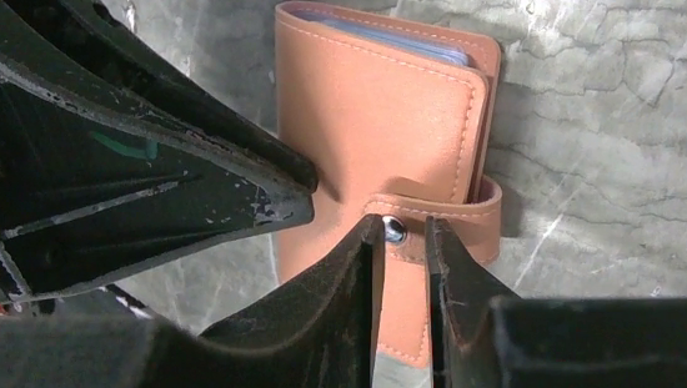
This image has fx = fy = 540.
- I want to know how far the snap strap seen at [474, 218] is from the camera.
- 5.8 in
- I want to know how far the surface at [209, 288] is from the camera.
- 11.3 in
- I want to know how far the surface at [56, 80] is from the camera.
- 5.4 in
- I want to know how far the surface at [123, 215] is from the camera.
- 6.5 in
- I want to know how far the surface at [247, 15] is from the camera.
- 7.9 in
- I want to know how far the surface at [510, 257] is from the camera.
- 6.6 in
